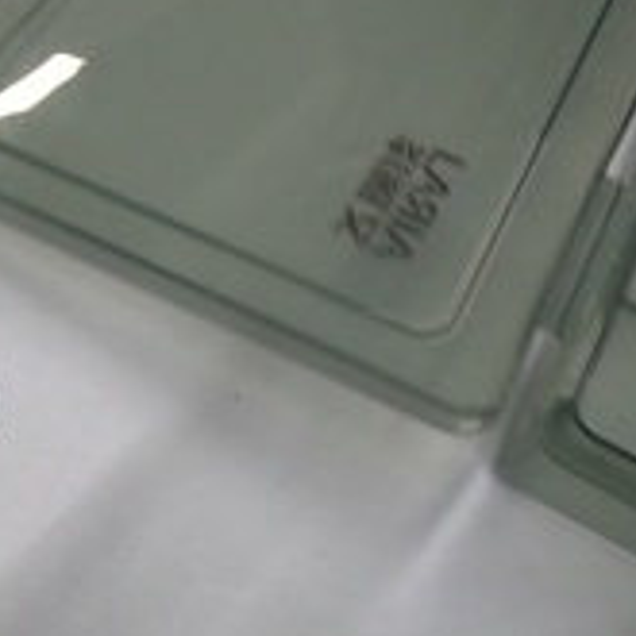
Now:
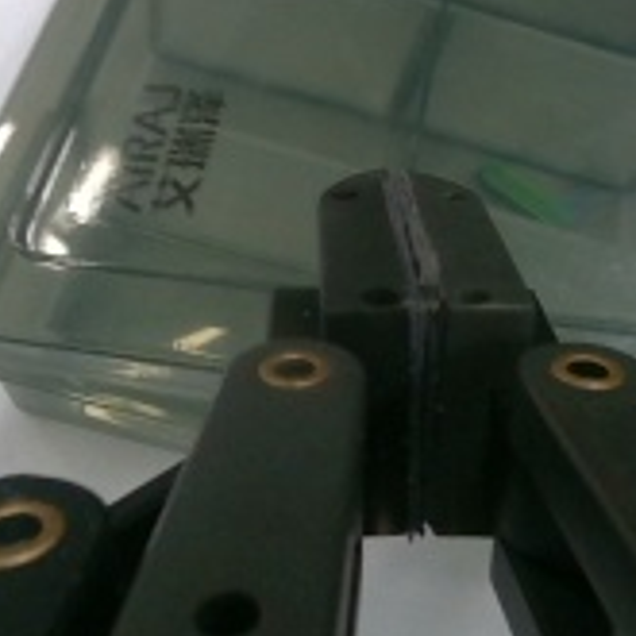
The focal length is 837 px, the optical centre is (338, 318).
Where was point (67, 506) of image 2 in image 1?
on the gripper
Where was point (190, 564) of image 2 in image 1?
on the gripper
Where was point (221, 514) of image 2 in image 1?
on the gripper
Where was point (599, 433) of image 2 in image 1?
on the gripper
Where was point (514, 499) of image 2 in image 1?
on the gripper
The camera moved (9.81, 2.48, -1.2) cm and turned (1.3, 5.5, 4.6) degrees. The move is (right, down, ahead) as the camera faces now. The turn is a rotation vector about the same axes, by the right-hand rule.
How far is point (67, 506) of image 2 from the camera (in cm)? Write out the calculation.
Same point in image 1: it moves with the camera, so can't triangulate
Estimated depth ≈ 6.4 cm
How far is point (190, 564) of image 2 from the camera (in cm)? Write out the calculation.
Same point in image 1: it moves with the camera, so can't triangulate
Estimated depth ≈ 5.5 cm
